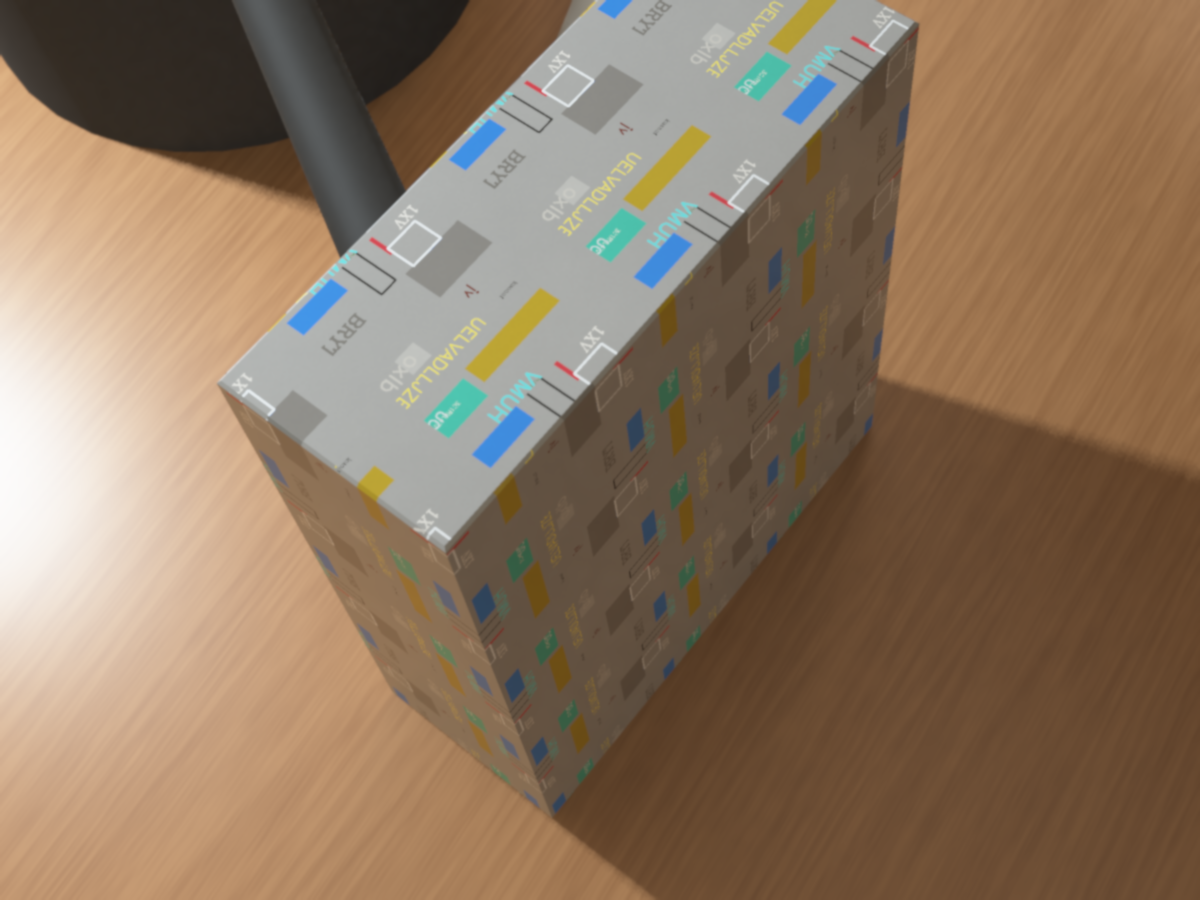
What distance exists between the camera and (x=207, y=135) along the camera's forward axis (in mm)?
606

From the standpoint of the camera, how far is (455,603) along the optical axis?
357mm

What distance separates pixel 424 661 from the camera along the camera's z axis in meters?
0.436

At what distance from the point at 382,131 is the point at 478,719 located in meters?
0.249

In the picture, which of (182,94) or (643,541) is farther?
(182,94)

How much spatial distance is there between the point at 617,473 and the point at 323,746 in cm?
17.6

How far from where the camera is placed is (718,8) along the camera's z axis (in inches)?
15.04

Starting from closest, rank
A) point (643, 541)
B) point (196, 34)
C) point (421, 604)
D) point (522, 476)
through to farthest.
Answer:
point (522, 476) → point (421, 604) → point (643, 541) → point (196, 34)

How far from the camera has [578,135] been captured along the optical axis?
369 millimetres

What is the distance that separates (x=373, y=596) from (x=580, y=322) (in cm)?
10.3

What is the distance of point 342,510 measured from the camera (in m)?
0.362

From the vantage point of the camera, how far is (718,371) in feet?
1.301

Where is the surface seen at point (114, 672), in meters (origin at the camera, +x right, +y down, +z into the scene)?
(-0.148, 0.068, 0.526)

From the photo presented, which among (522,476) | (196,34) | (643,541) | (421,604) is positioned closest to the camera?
(522,476)

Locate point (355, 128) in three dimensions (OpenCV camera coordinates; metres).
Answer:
(-0.063, -0.082, 0.443)

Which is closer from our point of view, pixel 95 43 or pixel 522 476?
pixel 522 476

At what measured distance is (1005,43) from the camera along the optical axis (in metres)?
0.607

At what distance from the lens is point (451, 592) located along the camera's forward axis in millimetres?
352

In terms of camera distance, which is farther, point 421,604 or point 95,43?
point 95,43

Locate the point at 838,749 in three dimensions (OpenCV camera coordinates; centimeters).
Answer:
(6.8, 8.6, 49.6)

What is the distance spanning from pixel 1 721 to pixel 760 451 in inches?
9.67

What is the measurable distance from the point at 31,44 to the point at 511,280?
0.997 feet

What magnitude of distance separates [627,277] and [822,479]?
0.633 ft
